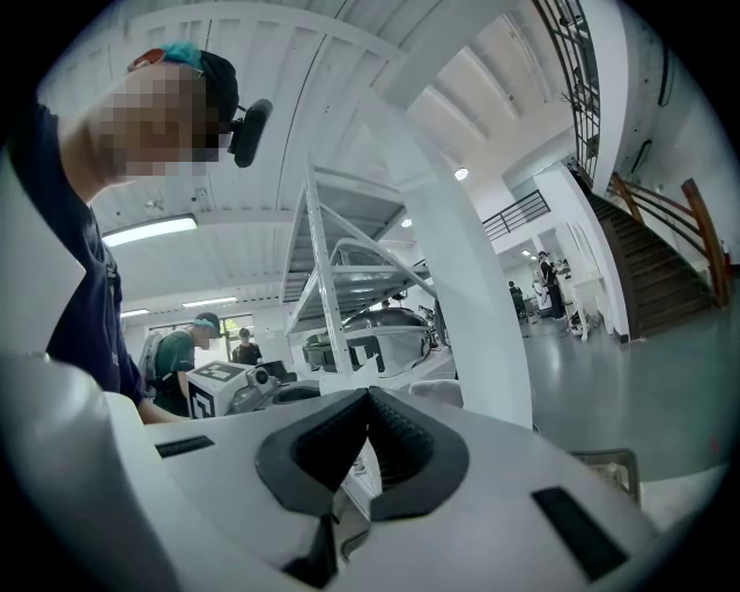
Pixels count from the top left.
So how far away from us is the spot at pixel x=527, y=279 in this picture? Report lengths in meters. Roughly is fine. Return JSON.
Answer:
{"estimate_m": 4.42}
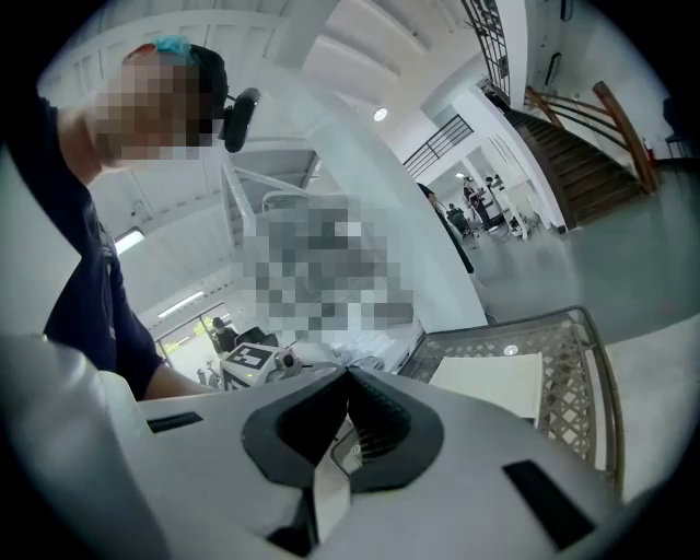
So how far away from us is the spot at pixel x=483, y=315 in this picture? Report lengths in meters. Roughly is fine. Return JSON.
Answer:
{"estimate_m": 0.69}
